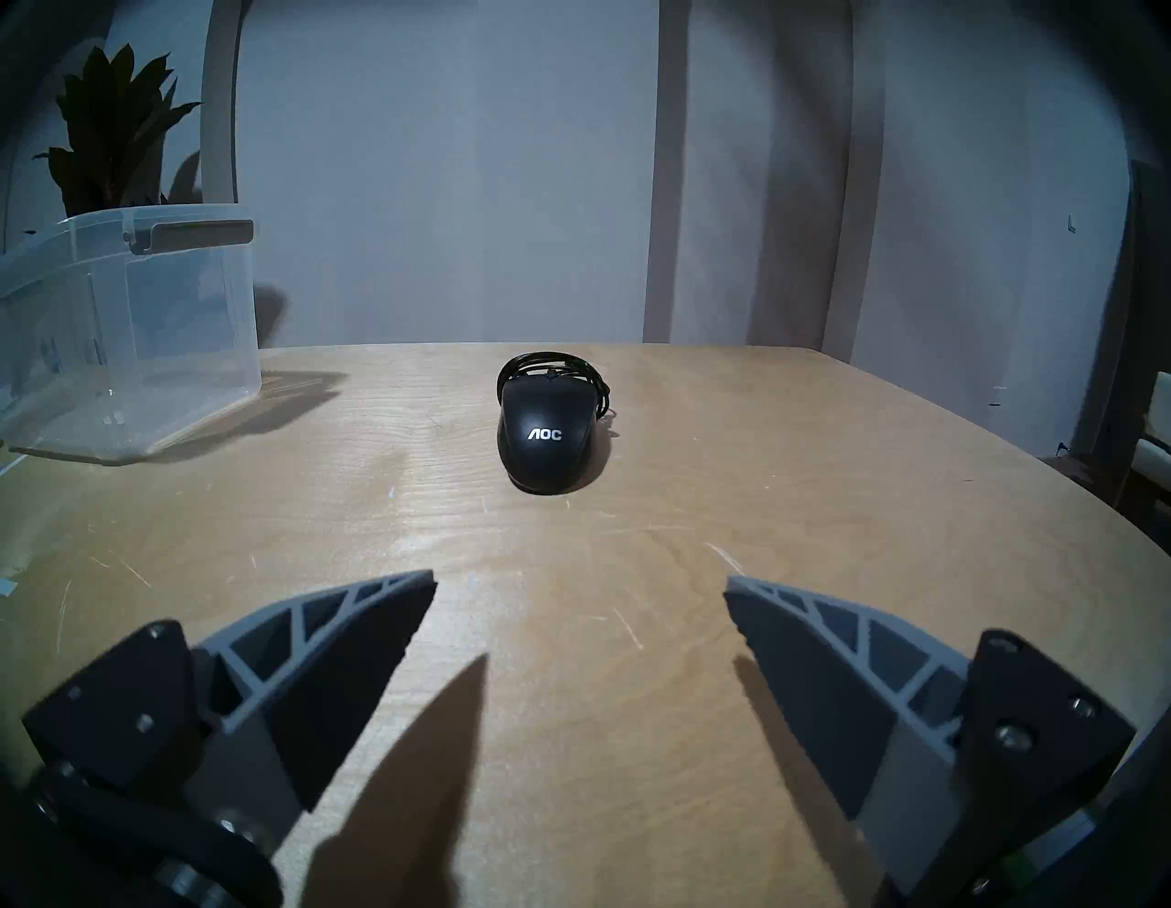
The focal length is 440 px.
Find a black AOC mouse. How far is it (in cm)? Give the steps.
Pixel: (555, 395)
Opposite edges: (498, 422), (595, 422)
Size in the image = 595 - 498 = 97 px
True size ≈ 5.3 cm
Distance from the camera = focal length × true size / size in the image = 440 × 5.3 / 97 = 24.0 cm
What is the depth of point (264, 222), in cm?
125.3
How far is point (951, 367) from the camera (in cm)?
160.5
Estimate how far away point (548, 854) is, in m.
0.087
